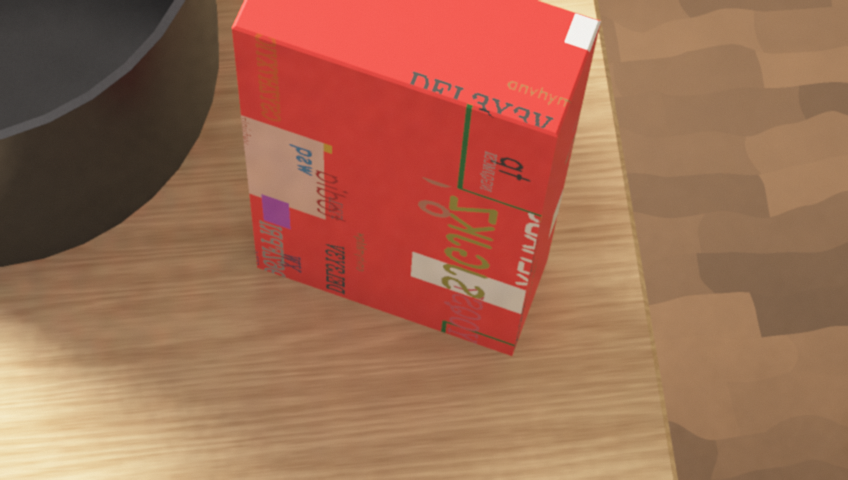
How far would I have to move to get from point (187, 351) to the box near (412, 150) in a straight line? Report lengths in inches. Round it. Leave out the unit.
6
How far would I have to move to get from point (665, 95) to point (76, 69) in a straight line? Report lengths in inches. Round it. Leave out the unit.
41
How far would I have to move to get from point (307, 59) to point (679, 314) in a straight line? Report lengths in inches. Round it. Leave out the unit.
44
